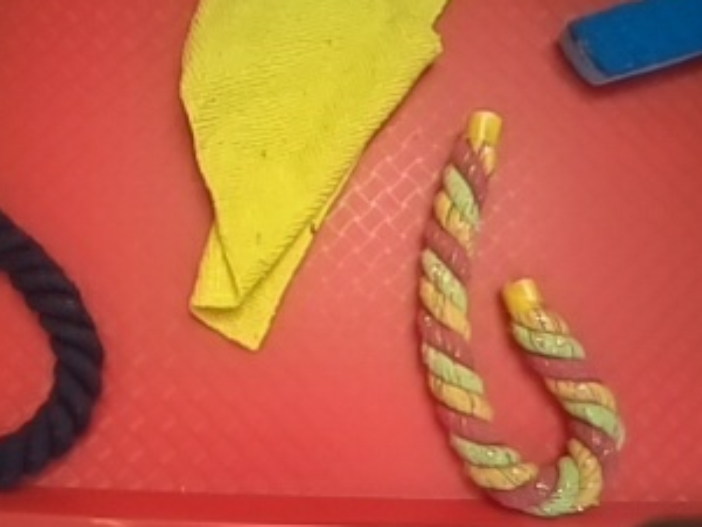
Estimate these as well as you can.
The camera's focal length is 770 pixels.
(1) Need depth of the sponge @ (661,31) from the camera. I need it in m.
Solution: It's roughly 0.298 m from the lens.
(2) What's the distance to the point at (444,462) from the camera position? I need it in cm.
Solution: About 27.4 cm from the camera.
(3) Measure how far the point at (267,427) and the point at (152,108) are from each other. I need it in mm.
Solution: I'd say 126 mm.
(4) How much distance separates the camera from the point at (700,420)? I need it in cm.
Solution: Roughly 28.5 cm from the viewpoint.
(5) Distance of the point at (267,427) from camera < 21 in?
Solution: yep
